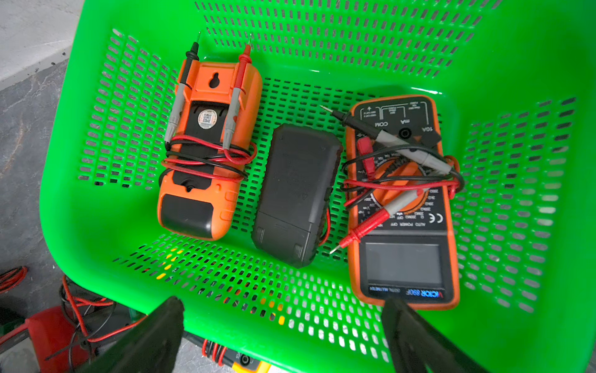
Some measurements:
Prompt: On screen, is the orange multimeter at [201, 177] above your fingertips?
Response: yes

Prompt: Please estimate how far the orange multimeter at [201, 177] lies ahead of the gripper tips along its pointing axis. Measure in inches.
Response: 5 inches

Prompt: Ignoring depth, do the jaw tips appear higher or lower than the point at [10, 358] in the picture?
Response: higher

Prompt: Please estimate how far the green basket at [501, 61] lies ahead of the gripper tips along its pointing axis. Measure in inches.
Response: 5 inches

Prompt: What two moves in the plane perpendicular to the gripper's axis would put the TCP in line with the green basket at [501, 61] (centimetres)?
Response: right 17 centimetres; up 10 centimetres

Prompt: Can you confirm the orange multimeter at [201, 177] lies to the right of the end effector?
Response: no

